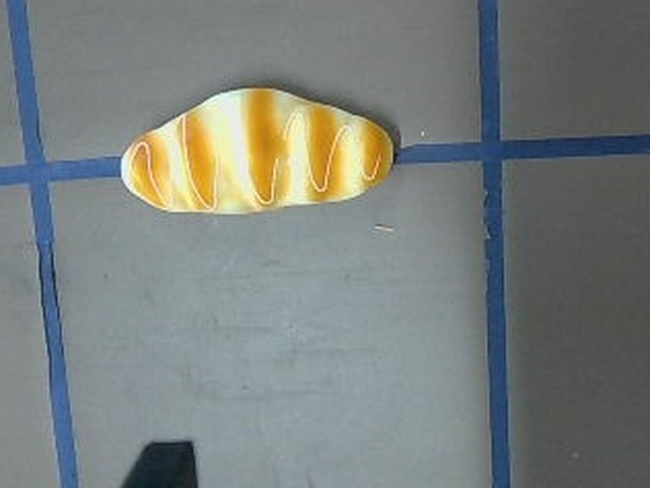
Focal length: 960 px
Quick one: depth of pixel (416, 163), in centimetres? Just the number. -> 49.3
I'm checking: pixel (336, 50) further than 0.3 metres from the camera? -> Yes
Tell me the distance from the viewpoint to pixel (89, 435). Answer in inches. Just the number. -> 21.5
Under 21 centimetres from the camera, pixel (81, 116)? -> No
